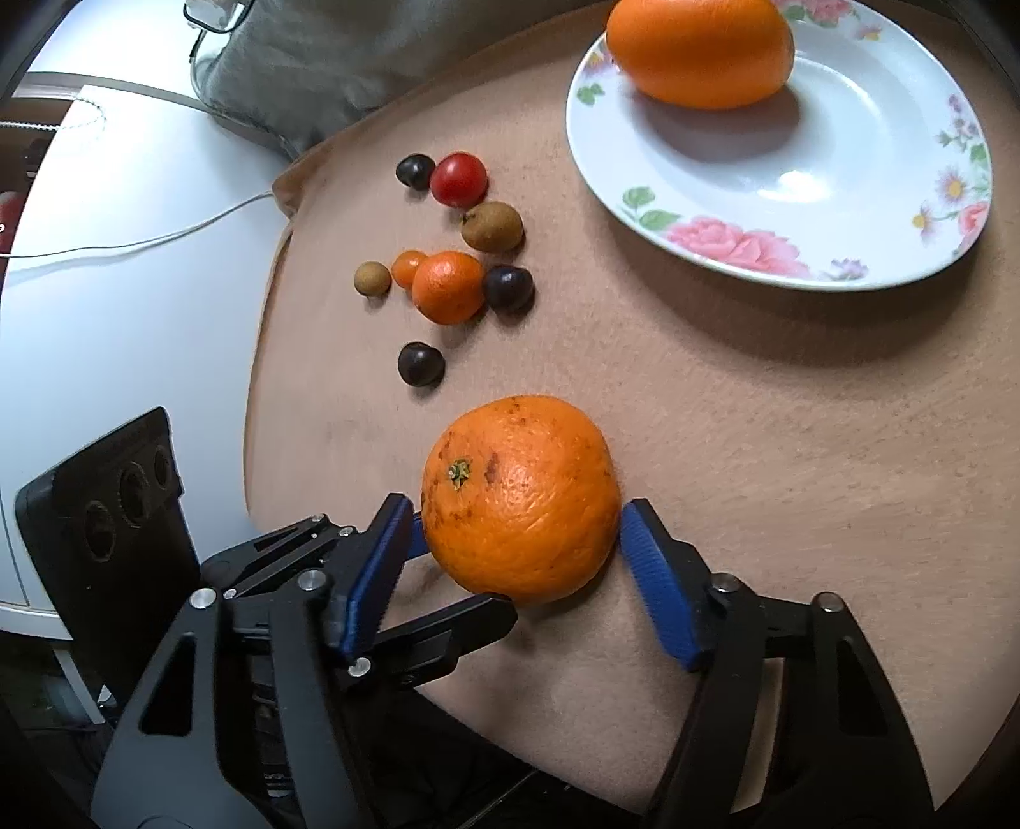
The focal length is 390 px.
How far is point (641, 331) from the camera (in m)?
0.14
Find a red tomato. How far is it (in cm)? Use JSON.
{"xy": [458, 182], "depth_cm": 18.7}
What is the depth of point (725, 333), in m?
0.12
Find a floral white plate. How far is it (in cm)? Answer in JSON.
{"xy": [770, 168], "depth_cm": 10.6}
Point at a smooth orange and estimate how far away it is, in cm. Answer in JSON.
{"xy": [447, 294], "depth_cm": 17.4}
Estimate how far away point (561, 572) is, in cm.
10.6
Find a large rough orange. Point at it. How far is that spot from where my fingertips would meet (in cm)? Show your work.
Where the fingertips would meet: pixel (516, 510), depth ≈ 12.9 cm
Large rough orange: pixel (518, 482), depth ≈ 10.8 cm
Ahead = object depth - fingertip depth = 10.8 - 12.9 = -2.1 cm
Right of the fingertips ≈ 0.0 cm
Down from the fingertips ≈ -1.4 cm
Straight-line distance = √(ahead² + right² + down²) = √((-2.1)² + 0.0² + (-1.4)²) = 2.5 cm
